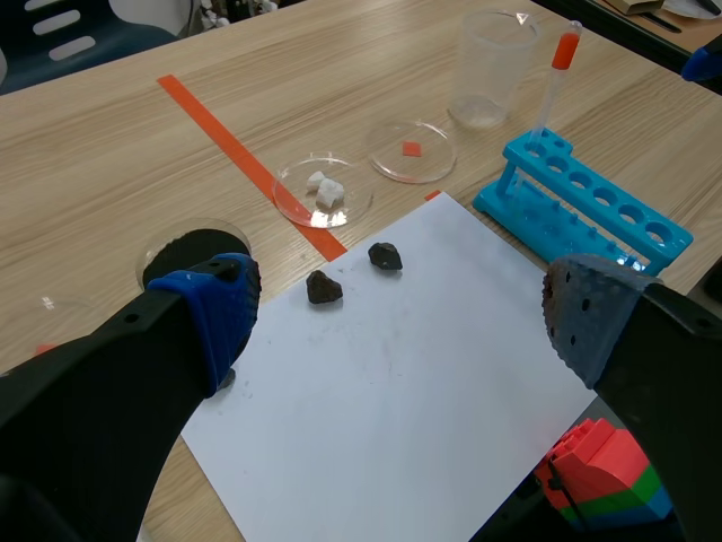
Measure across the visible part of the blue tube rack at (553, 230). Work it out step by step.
Physical span ≈ 14.5 cm
Edges: (508, 165), (656, 274)
Span in pixels = √((656 − 508)² + (274 − 165)²) = 184 px
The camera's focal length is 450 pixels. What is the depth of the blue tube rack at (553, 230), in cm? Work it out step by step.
Distance from the camera = focal length × physical span ÷ span in pixels = 450 × 14.5 ÷ 184 = 35.5 cm
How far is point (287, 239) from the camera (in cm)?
38.0
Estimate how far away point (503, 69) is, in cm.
43.4
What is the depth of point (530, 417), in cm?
30.4
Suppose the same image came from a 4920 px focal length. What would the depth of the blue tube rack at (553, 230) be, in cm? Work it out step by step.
Distance from the camera = focal length × physical span ÷ span in pixels = 4920 × 14.5 ÷ 184 = 387.7 cm
